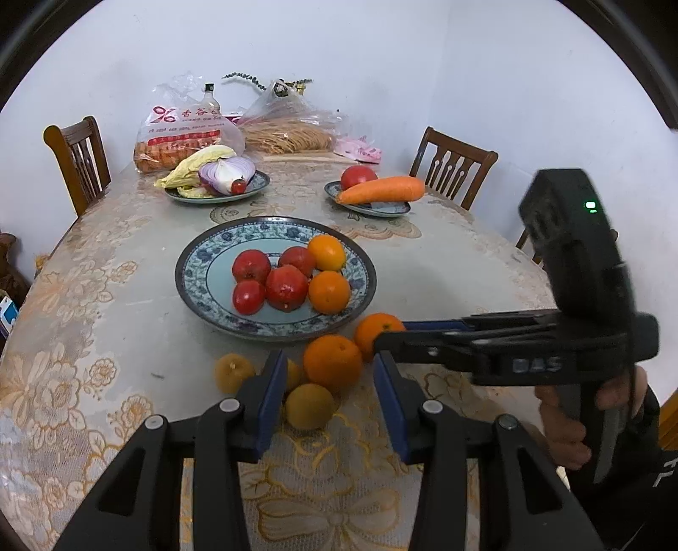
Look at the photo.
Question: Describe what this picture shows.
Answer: A black gripper faces a table with a patterned cloth that holds plates of fruit and vegetables and some plastic bags, while a hand on the right holds another black gripper device.

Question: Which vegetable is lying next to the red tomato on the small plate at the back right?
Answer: A carrot

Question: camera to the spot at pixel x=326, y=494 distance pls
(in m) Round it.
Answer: Roughly 0.10 m

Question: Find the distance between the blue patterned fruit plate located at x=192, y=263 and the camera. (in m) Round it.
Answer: Roughly 0.21 m

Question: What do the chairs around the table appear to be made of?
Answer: The chairs appear to be made of brown wood.

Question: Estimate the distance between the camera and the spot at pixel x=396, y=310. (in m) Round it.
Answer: Roughly 0.23 m

